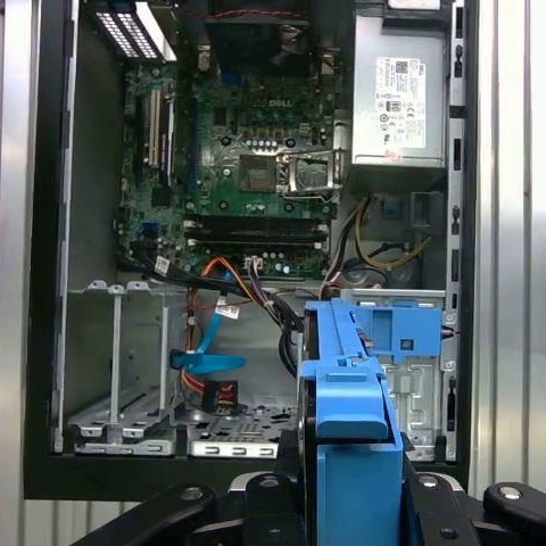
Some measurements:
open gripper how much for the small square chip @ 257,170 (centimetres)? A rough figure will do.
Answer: Roughly 4cm.
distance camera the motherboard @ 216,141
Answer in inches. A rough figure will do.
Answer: The depth is 20in.
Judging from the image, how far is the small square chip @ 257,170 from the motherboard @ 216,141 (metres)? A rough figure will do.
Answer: Close to 0.06m.
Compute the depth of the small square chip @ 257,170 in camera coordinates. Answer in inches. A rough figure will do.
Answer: About 20in from the camera.
